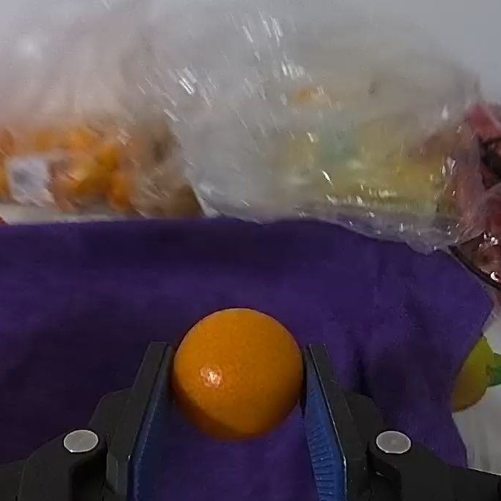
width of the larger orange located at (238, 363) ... 32 mm
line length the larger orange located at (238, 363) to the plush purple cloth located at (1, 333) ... 219 mm
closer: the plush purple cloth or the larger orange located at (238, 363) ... the larger orange
